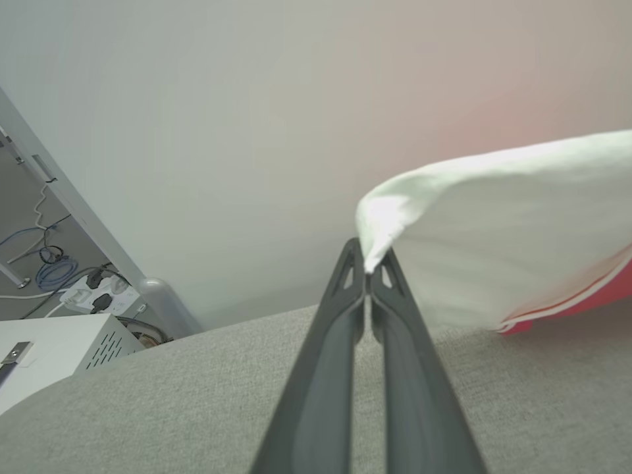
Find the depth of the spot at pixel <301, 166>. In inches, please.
About 15.5 in
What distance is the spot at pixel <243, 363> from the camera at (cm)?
About 23.3 cm
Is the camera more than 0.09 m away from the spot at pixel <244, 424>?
Yep
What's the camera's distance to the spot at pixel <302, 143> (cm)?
About 37.5 cm
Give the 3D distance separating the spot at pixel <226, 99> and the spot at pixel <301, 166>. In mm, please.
About 109 mm
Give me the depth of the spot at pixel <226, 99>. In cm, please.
About 34.1 cm
